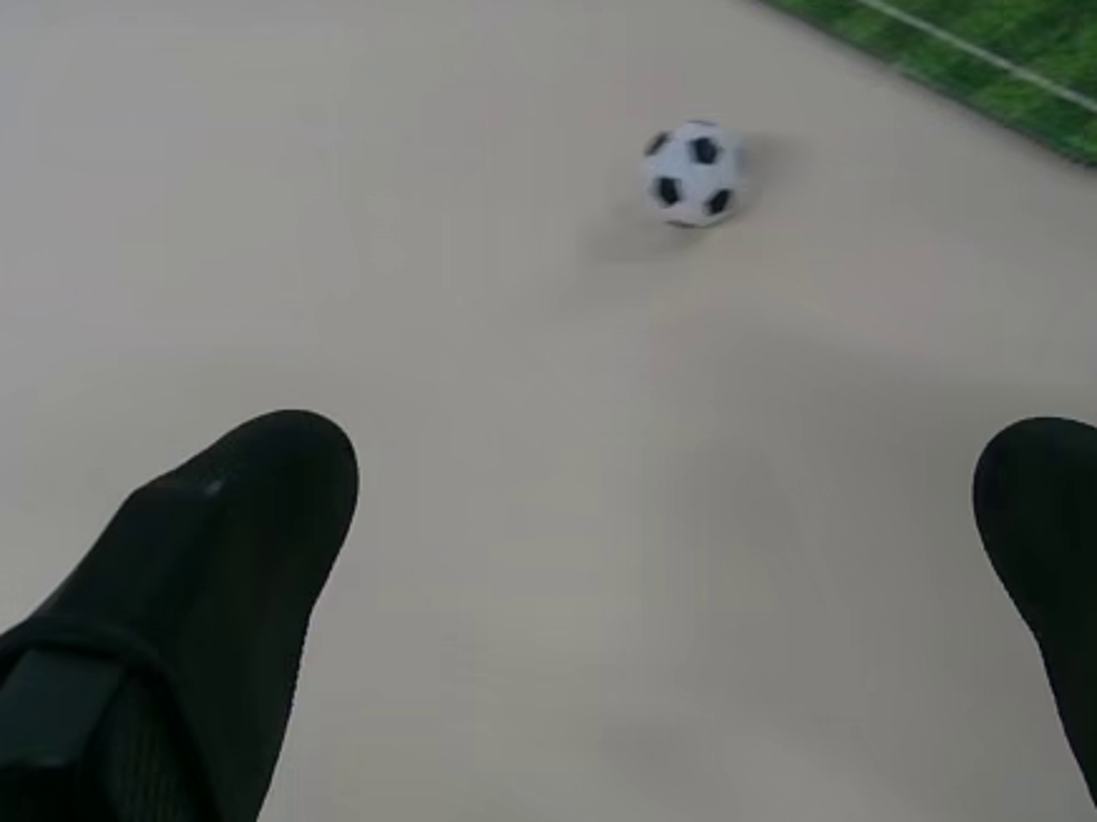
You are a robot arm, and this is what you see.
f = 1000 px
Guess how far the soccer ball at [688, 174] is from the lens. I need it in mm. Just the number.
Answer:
223
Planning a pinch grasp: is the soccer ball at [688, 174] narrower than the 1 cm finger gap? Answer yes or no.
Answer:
No.
